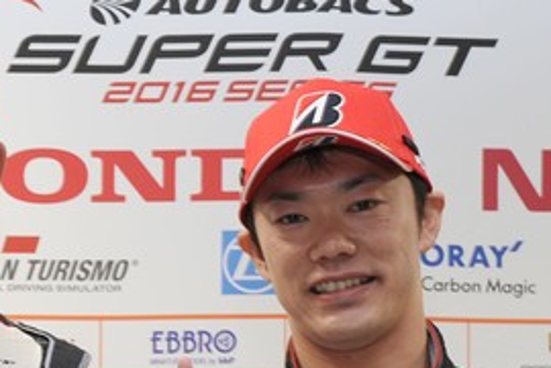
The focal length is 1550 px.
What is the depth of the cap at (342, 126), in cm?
142.0
